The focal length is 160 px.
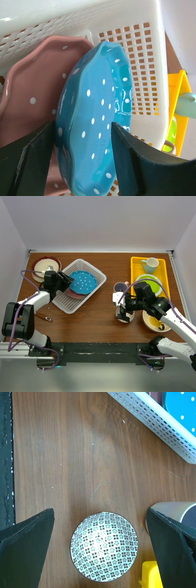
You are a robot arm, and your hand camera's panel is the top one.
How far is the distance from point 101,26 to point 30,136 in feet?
0.657

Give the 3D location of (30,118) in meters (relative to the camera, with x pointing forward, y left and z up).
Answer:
(0.157, 0.068, -0.020)

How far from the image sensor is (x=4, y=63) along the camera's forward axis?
160 mm

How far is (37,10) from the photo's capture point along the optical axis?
0.088m

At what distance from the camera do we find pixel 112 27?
9.44 inches

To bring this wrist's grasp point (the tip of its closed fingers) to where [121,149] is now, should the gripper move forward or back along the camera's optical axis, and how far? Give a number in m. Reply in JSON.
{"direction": "back", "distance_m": 0.045}

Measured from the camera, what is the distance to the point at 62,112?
4.98 inches

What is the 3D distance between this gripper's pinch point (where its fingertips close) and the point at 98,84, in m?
0.050

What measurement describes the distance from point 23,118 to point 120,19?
0.598 ft

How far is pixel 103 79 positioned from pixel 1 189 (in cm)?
14.7

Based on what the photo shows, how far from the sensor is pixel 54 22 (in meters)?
0.116

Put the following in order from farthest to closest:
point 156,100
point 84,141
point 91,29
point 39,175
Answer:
point 156,100, point 91,29, point 84,141, point 39,175

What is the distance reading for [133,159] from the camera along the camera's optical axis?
7.6cm

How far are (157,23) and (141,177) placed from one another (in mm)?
211

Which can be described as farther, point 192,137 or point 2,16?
point 192,137

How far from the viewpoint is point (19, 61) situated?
133mm

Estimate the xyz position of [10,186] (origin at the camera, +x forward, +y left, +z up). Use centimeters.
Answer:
(6.4, 3.7, -3.7)

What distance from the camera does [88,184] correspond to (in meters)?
0.170

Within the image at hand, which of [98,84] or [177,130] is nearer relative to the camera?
[98,84]

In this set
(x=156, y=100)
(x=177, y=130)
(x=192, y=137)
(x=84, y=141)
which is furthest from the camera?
(x=192, y=137)

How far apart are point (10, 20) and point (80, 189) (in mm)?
151

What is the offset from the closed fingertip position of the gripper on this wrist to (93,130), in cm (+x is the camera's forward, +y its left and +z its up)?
(2.5, -1.0, -1.0)

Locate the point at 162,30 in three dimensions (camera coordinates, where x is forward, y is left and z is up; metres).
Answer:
(0.225, -0.090, 0.094)

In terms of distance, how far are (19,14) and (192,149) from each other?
34.62 inches

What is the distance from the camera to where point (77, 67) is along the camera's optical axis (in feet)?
0.447

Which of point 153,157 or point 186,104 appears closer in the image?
point 153,157

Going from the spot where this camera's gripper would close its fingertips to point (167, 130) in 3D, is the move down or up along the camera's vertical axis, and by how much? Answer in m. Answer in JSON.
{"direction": "down", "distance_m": 0.036}
